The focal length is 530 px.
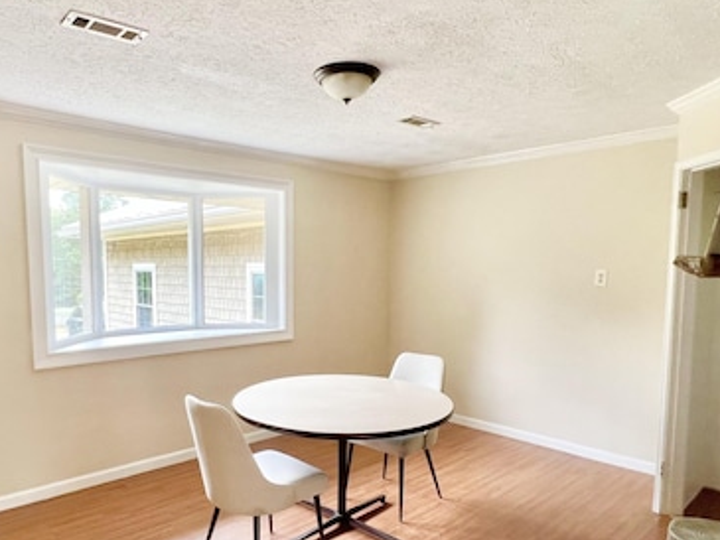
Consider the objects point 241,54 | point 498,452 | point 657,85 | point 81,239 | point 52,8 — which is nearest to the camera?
point 52,8

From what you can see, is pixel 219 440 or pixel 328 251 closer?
pixel 219 440

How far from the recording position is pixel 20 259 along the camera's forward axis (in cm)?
285

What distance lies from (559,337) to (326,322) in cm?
185

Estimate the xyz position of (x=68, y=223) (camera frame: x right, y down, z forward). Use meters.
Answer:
(-1.89, -0.29, 3.28)

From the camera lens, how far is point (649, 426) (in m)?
3.65

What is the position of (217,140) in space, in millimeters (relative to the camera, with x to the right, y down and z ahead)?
(-1003, -875, 3688)

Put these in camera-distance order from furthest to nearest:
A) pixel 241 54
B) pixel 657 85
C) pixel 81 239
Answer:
pixel 81 239
pixel 657 85
pixel 241 54

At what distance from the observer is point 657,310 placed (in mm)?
3649

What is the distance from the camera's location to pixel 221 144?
3.76 metres

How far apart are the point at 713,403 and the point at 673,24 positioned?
2418mm

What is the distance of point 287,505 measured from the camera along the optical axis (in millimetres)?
2132

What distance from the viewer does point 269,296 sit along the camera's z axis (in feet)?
14.2

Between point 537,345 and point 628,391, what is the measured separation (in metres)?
0.69

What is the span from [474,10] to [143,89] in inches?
62.9

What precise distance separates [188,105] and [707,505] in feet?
12.3

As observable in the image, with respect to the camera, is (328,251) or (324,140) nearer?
(324,140)

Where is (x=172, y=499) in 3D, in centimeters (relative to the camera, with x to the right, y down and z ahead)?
(-114, 139, 298)

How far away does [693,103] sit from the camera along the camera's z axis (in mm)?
2914

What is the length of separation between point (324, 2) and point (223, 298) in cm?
284

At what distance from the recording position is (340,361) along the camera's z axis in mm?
4703

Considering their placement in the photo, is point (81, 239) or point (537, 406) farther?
point (537, 406)

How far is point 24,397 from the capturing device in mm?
2840
